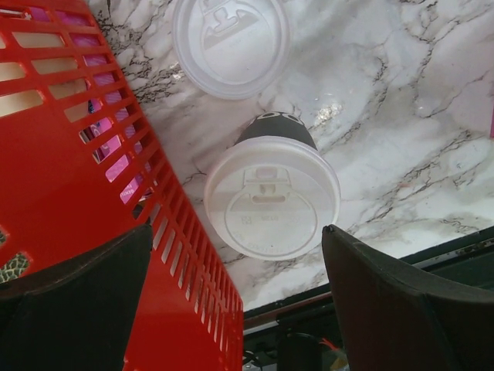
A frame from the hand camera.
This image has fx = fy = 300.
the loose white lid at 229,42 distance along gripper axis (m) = 0.170
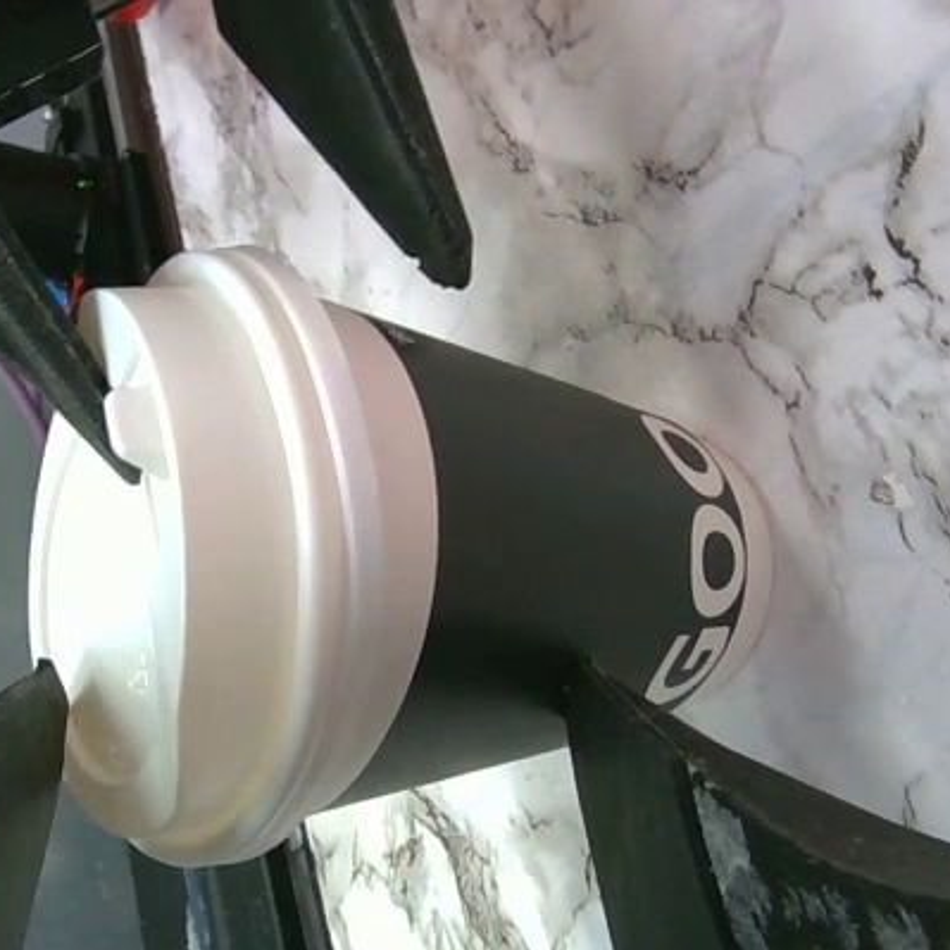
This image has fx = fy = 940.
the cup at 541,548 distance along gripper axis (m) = 0.009
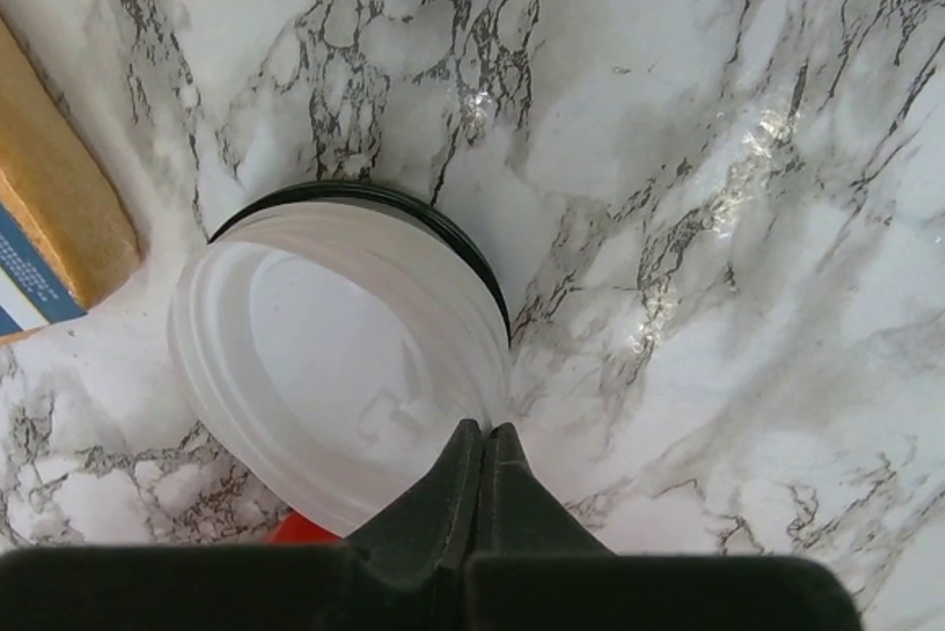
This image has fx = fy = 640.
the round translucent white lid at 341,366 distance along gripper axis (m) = 0.026
